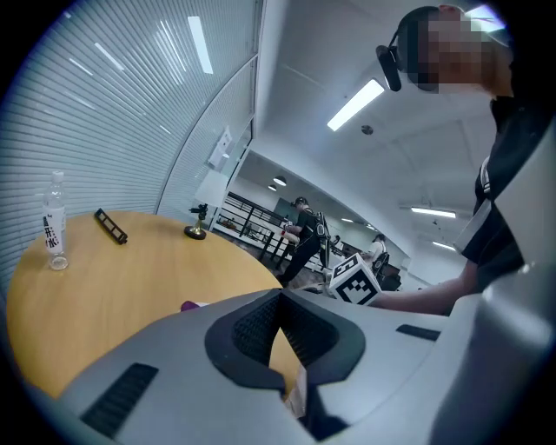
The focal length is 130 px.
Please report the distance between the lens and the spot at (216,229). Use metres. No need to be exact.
3.1 m.
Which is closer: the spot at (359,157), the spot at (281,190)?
The spot at (359,157).
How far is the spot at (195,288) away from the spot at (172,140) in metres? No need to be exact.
0.9 m.
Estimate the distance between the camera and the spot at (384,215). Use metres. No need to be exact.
3.7 m.
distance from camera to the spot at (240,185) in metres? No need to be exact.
4.4 m.
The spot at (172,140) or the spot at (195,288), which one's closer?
The spot at (195,288).
